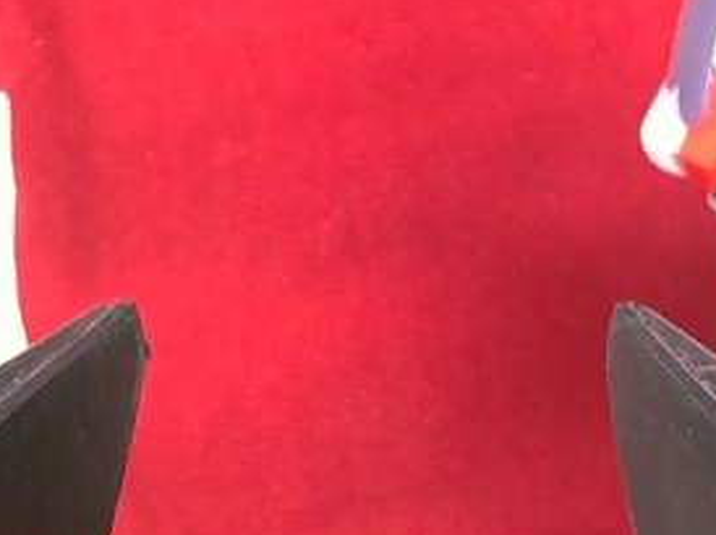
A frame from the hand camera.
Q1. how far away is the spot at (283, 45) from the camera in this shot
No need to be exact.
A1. 364 millimeters

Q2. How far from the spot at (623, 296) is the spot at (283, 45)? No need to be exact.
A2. 151 millimeters

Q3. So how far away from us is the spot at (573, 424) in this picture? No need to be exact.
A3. 364 millimeters

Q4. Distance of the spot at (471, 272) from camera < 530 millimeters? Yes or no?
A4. yes

